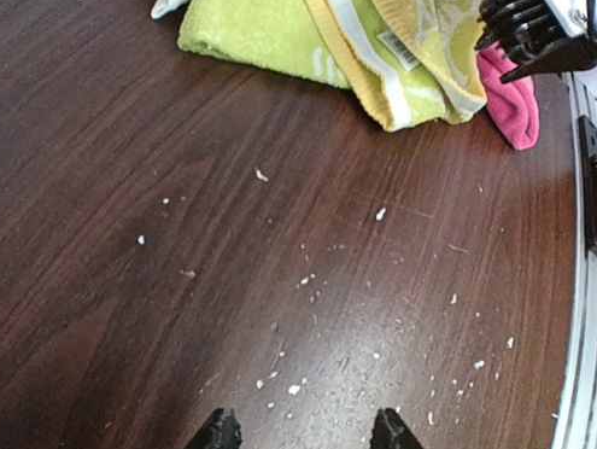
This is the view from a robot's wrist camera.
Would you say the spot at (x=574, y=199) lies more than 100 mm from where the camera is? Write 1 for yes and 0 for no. 1
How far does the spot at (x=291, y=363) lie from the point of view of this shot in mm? 168
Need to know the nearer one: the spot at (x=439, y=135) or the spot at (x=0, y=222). spot at (x=0, y=222)
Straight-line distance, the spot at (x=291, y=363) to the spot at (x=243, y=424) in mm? 34
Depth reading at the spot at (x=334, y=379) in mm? 172
